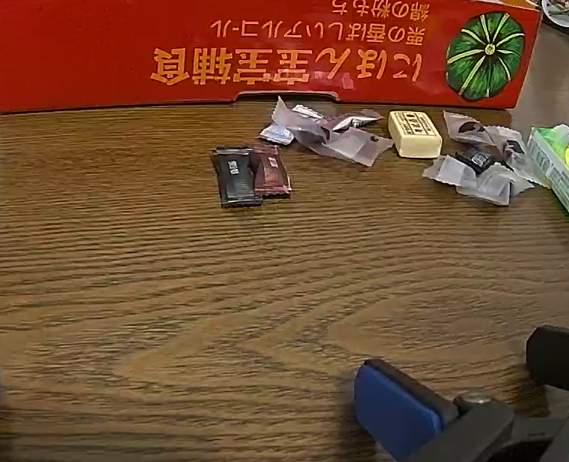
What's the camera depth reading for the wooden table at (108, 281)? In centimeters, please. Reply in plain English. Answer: Its depth is about 18.6 centimetres.
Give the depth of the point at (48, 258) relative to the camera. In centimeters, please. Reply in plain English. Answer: Estimated at 19.1 centimetres.
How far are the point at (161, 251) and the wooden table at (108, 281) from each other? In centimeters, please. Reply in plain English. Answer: Estimated: 2.4 centimetres.
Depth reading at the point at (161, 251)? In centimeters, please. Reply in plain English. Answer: Maybe 20.2 centimetres.
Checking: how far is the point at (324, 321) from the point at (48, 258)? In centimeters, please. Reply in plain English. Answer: Roughly 10.1 centimetres.
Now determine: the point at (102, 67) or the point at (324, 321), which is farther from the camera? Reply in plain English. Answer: The point at (102, 67).
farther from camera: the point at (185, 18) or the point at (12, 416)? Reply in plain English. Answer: That's the point at (185, 18).
